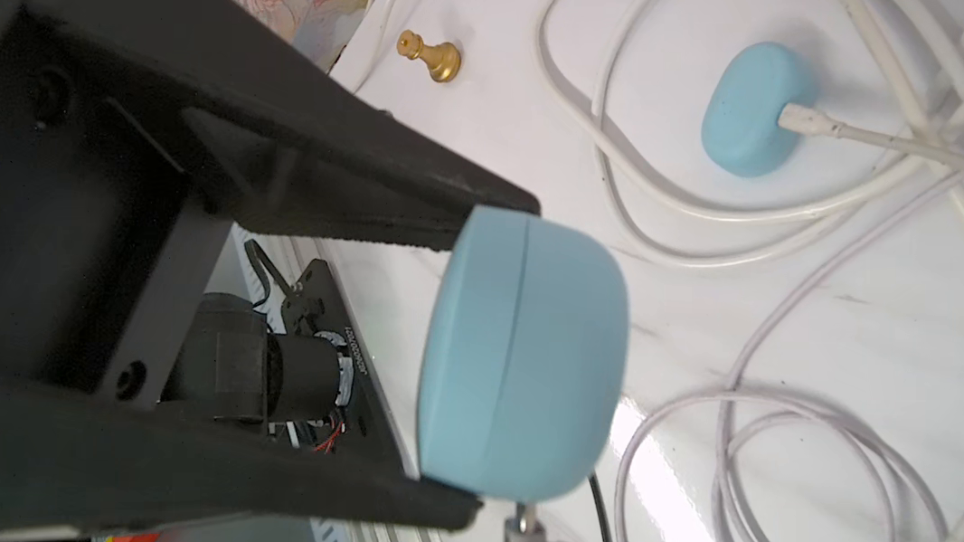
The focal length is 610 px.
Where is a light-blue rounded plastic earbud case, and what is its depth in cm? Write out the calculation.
Position in the image: (529, 324)
Edges: (427, 339), (622, 376)
Size in pixels = sqrt((622 - 427)**2 + (376 - 339)**2) = 198 px
True size ~ 2.5 cm
Depth = focal length * true size / size in pixels = 610 * 2.5 / 198 = 7.7 cm
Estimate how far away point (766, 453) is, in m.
0.279
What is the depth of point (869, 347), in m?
0.259
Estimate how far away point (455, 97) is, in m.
0.464
